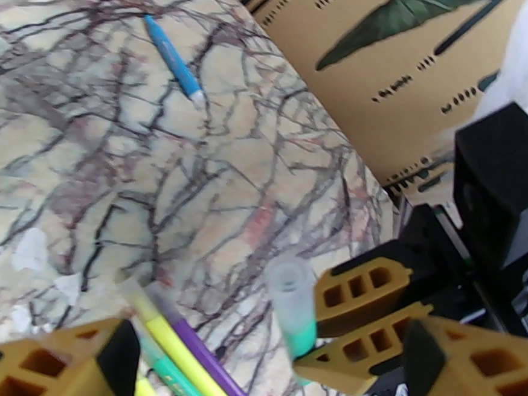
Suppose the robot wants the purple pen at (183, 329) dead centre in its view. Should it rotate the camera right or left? Left
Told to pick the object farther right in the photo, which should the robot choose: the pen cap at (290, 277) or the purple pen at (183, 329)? The pen cap
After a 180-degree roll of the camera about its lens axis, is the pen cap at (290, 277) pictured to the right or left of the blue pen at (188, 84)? Left
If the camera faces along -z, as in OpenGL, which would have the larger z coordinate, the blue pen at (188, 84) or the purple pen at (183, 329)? The purple pen
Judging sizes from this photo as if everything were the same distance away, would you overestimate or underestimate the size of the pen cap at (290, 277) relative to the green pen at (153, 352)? Overestimate
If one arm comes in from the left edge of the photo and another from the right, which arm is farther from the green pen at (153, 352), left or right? Right
